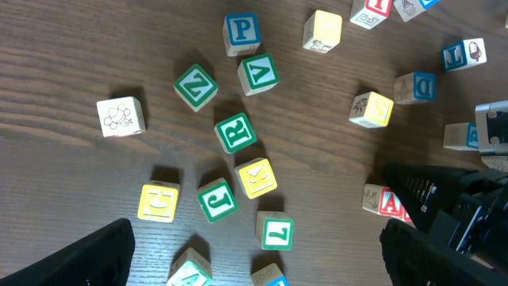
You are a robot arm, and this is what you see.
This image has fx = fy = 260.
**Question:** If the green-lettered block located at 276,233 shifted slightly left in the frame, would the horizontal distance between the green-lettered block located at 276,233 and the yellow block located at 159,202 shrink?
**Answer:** yes

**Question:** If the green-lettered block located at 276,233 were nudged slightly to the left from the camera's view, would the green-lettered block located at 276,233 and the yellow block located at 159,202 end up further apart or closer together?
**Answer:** closer together

